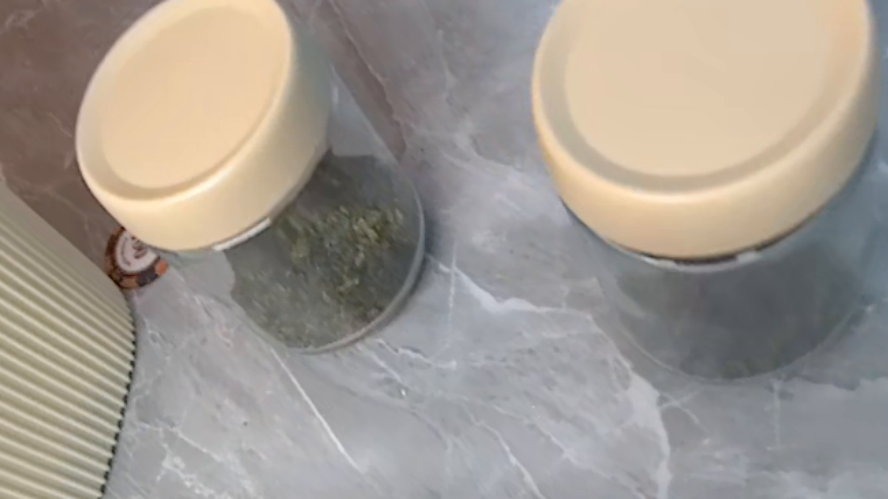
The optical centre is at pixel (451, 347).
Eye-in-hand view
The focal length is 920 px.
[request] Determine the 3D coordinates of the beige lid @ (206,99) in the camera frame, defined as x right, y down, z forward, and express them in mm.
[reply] (-71, -66, 284)
